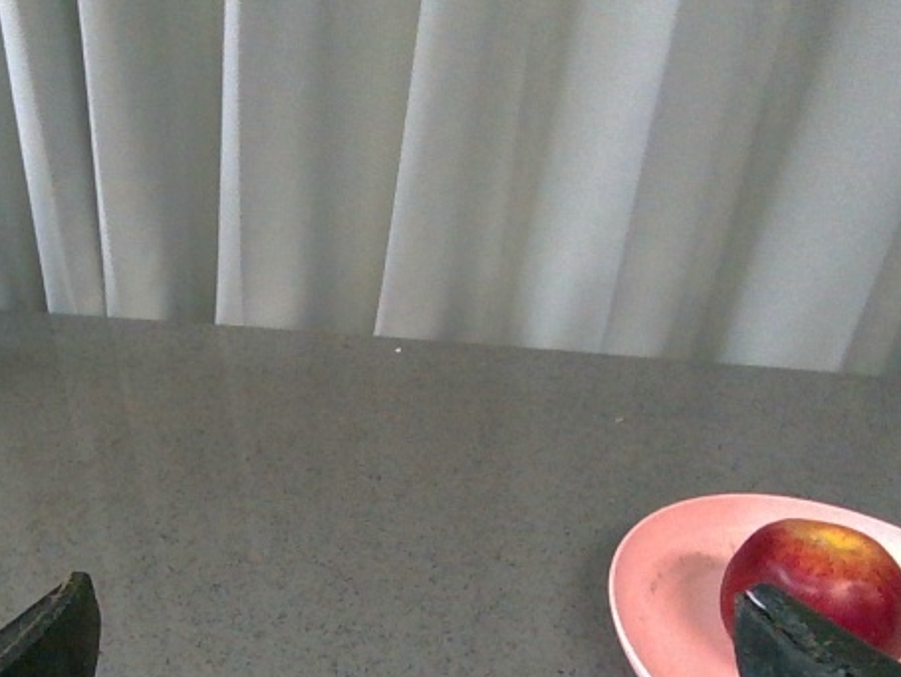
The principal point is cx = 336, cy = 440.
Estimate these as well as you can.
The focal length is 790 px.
What would the coordinates of the apple be in the camera's reference frame (x right, y down, z forward), in millimeters?

228, 57, 367

